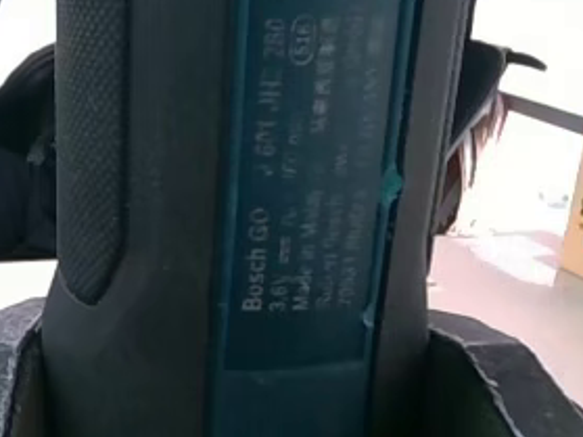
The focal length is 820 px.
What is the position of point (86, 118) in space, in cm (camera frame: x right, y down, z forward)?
(-1.6, -0.8, 6.4)

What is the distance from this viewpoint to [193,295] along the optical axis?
0.07 m

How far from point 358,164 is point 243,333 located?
16 millimetres

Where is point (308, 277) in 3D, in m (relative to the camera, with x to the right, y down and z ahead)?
(0.001, 0.005, 0.066)

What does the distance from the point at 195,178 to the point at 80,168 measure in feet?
0.03

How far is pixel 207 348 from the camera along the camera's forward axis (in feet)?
0.22

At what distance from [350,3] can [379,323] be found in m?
0.03

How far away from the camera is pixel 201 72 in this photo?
61 millimetres

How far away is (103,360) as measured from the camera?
0.07m

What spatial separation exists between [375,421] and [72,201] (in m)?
0.03

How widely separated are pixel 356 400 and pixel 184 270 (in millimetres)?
20

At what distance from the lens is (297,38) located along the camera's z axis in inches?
2.41

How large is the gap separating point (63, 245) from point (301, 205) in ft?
0.07

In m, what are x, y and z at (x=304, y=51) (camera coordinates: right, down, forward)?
(0.001, -0.012, 0.061)

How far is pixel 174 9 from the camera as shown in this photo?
60mm

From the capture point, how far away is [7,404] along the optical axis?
65 millimetres

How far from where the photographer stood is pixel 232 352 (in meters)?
0.07

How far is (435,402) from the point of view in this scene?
0.08 metres
